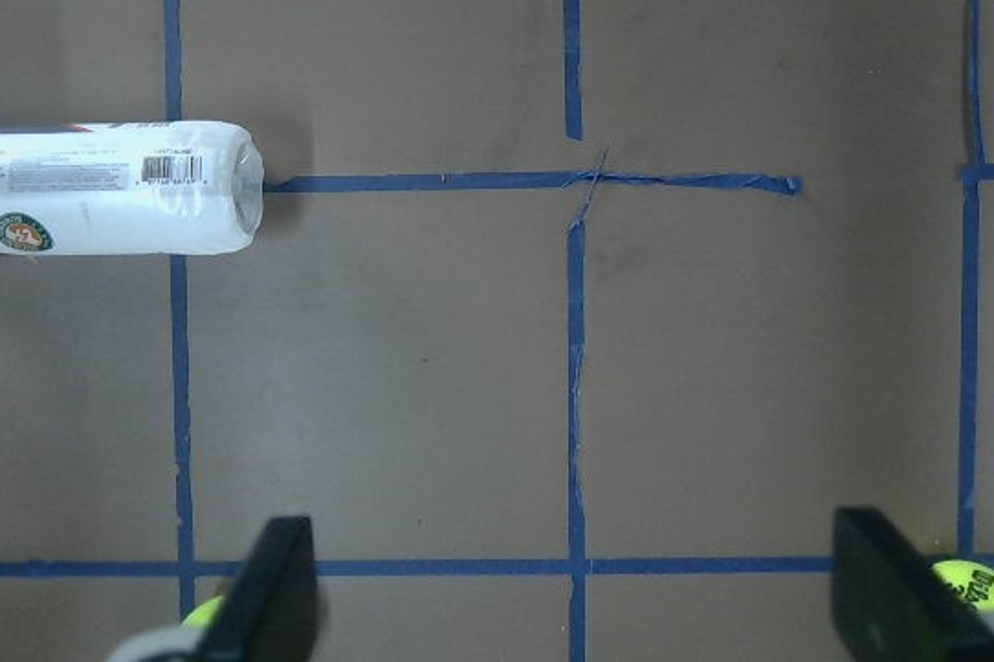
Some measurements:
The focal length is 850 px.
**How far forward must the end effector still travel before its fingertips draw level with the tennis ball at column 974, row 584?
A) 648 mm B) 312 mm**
B)

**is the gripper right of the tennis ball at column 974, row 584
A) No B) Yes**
A)

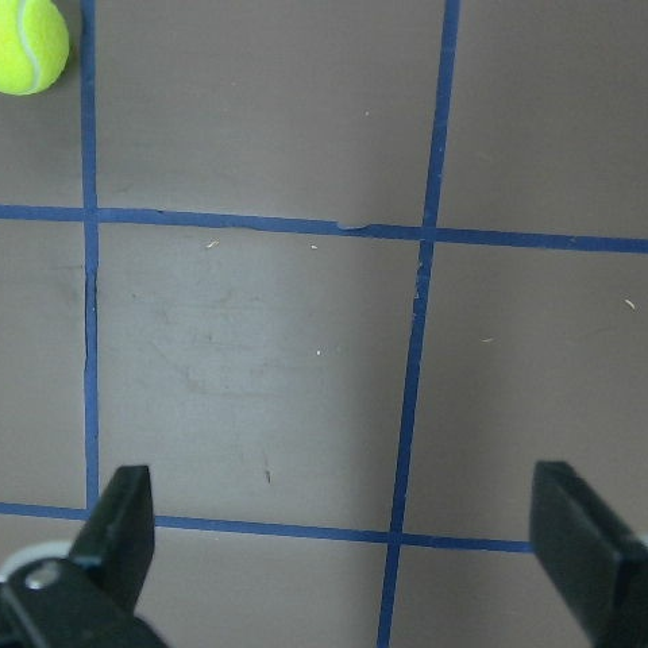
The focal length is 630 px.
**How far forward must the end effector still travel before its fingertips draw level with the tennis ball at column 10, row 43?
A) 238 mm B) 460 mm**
A)

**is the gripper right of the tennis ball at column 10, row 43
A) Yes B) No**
A)

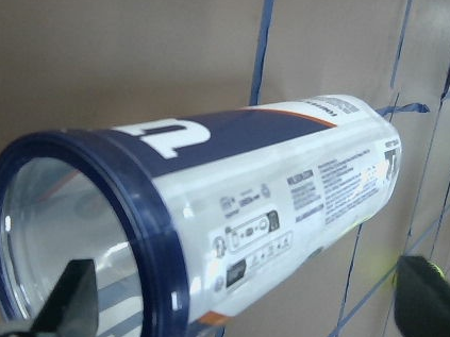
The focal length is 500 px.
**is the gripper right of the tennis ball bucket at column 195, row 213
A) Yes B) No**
A)

